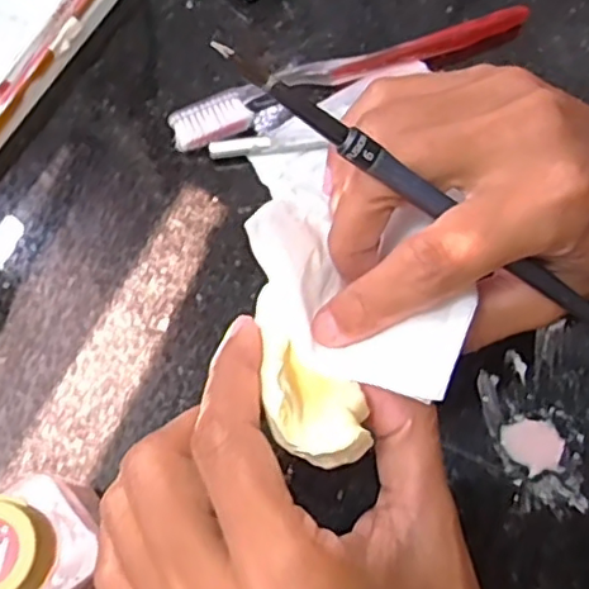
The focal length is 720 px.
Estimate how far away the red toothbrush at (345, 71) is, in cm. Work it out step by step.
Edges: (172, 133), (523, 5)
Physical size parallel to the image plane ≈ 18.6 cm
Size in pixels = √((523 - 172)² + (133 - 5)²) = 374 px
Distance = focal length · physical size / size in pixels = 720 · 18.6 / 374 = 35.8 cm
